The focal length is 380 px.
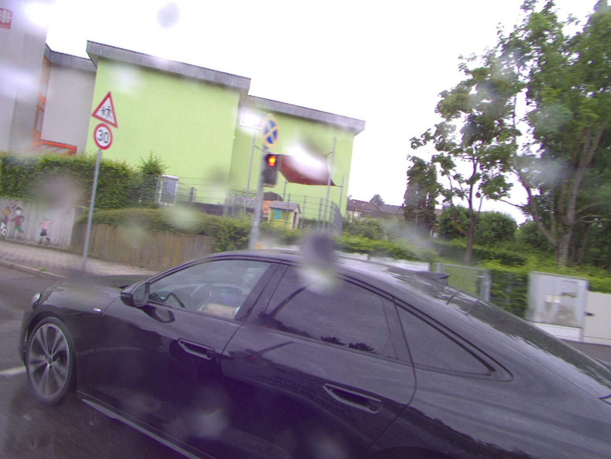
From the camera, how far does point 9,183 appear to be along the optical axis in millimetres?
14077

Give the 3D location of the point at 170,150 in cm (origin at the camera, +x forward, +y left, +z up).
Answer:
(2334, 849, 477)

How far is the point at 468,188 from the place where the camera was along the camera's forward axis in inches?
864

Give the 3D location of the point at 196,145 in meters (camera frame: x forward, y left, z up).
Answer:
(23.79, 6.96, 5.16)

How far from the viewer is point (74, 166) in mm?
13220

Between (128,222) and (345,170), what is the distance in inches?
810

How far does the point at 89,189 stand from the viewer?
42.8 feet

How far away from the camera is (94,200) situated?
13054 millimetres

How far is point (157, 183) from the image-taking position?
13937 mm

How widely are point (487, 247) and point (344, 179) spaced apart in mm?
10833

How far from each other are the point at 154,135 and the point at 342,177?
1385cm

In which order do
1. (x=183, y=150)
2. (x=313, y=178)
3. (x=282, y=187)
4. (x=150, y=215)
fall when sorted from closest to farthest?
(x=150, y=215), (x=313, y=178), (x=183, y=150), (x=282, y=187)

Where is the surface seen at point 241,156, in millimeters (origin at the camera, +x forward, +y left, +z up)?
(27234, 4650, 5105)

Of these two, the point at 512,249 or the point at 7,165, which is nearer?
the point at 7,165

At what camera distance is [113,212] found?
11.7 m

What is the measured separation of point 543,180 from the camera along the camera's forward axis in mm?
20574

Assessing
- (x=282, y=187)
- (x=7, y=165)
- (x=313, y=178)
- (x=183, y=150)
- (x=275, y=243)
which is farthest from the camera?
(x=282, y=187)

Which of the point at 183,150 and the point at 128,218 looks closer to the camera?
the point at 128,218

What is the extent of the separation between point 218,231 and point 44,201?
708 centimetres

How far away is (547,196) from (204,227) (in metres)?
17.2

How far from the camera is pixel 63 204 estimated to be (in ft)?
41.3

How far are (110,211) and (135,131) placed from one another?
12.8 metres

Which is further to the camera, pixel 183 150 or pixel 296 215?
pixel 183 150
